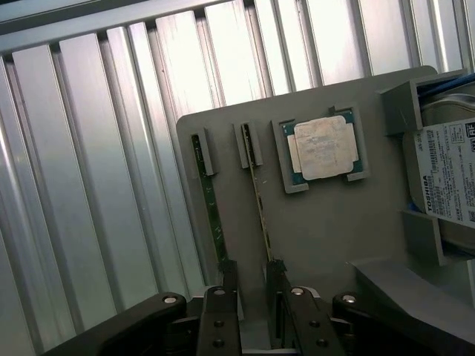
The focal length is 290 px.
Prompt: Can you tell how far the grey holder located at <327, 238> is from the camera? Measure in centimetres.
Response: about 23.2 cm

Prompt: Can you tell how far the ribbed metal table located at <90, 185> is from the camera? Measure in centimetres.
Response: about 24.0 cm

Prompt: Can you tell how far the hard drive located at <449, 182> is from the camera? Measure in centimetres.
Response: about 17.7 cm

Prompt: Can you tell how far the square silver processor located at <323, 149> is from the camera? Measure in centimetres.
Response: about 21.5 cm

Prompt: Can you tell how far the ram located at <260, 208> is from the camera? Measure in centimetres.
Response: about 22.0 cm

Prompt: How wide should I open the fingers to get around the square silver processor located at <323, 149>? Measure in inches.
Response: about 1.7 in

